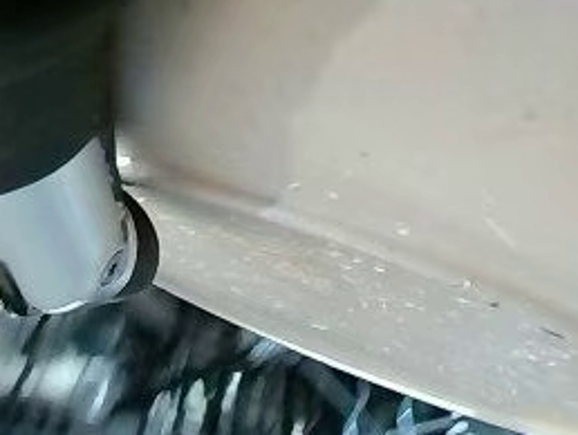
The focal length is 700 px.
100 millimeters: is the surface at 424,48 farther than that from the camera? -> no
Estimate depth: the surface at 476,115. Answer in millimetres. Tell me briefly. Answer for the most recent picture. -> Around 84 millimeters.
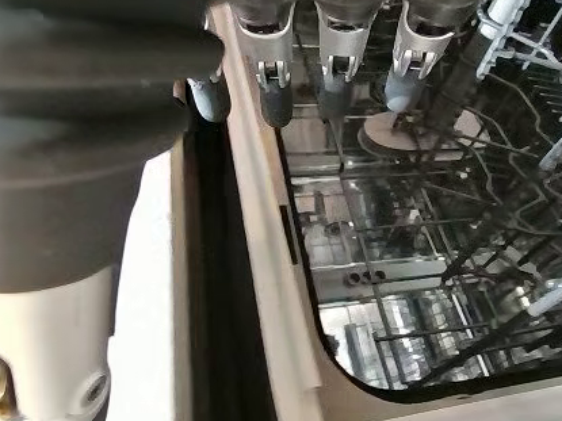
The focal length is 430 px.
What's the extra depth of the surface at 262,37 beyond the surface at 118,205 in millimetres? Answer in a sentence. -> The surface at 262,37 sits 72 millimeters further back.
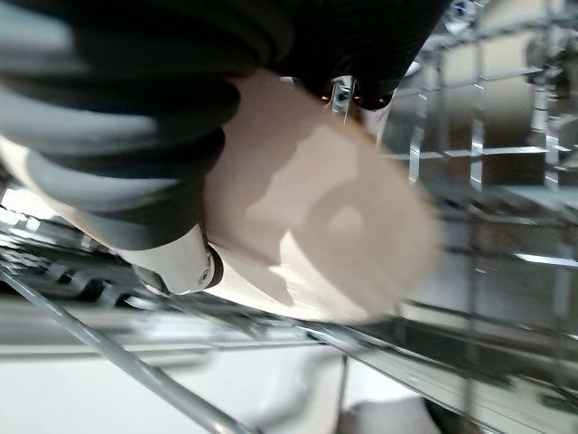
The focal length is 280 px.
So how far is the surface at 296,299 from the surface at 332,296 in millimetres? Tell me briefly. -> Around 18 millimeters, point to point.
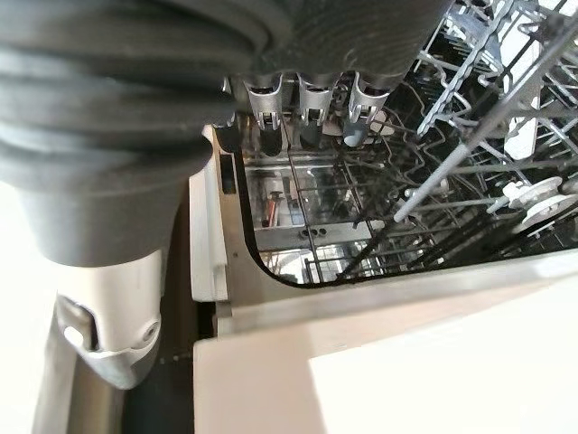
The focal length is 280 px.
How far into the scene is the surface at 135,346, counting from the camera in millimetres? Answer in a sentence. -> It's about 75 millimeters away.
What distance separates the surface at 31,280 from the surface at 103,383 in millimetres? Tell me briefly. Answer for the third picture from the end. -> Roughly 29 millimeters in a straight line.
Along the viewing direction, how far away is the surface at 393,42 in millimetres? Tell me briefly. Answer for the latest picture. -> Around 73 millimeters.
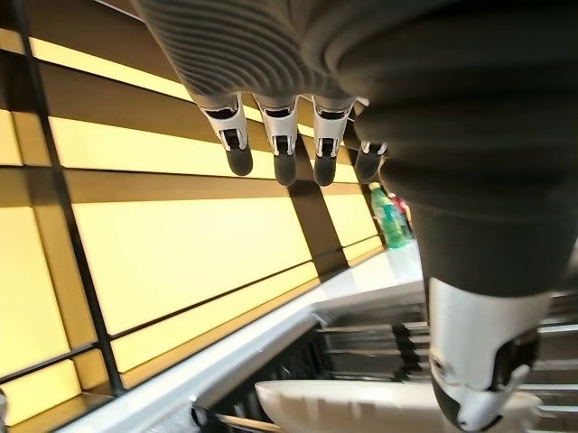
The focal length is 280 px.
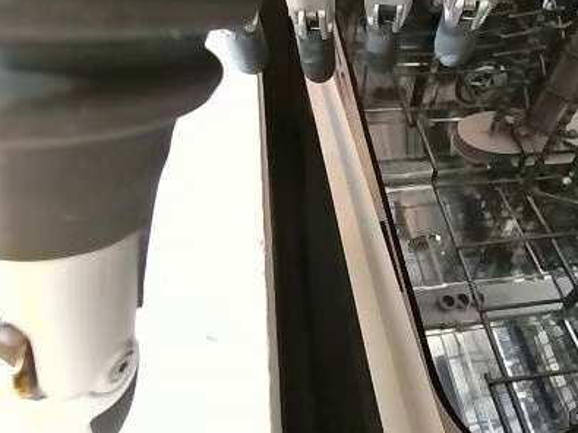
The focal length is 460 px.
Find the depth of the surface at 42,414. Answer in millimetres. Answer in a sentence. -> The surface at 42,414 sits about 79 millimeters away.
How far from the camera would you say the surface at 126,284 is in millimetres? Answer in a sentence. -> It's 75 millimeters away.
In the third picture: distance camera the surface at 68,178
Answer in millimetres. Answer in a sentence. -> The camera is 58 millimeters from the surface at 68,178.
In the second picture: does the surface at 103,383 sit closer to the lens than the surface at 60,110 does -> no
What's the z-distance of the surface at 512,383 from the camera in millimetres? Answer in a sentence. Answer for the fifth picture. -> It's roughly 83 millimeters from the lens.
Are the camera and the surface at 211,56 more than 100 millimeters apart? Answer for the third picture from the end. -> no
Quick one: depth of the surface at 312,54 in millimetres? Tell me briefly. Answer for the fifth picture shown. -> Around 66 millimeters.
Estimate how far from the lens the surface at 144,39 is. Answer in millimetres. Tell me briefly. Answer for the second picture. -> Maybe 57 millimeters.
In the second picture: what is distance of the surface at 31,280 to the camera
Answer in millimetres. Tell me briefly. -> About 62 millimeters from the camera.
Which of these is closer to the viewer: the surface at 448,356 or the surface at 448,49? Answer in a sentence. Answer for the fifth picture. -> The surface at 448,49 is nearer.
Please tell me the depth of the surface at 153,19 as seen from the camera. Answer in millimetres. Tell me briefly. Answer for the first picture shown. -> Estimated at 88 millimeters.
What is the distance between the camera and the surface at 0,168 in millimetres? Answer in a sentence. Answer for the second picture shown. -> The depth is 51 millimeters.
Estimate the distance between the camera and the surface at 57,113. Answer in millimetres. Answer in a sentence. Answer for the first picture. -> It's 87 millimeters away.
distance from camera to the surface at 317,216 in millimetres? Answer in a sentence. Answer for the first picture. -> It's roughly 101 millimeters from the lens.
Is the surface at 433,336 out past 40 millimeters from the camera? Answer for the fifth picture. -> yes
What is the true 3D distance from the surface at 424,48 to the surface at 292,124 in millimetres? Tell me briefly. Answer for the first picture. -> Approximately 20 millimeters.
